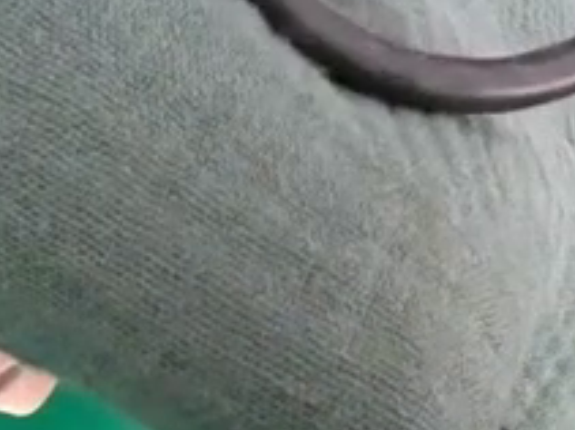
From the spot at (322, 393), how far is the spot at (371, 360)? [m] 0.005 meters
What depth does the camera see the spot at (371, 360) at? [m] 0.076 meters
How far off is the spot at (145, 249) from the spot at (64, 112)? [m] 0.013 meters
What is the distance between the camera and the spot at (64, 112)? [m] 0.075 meters
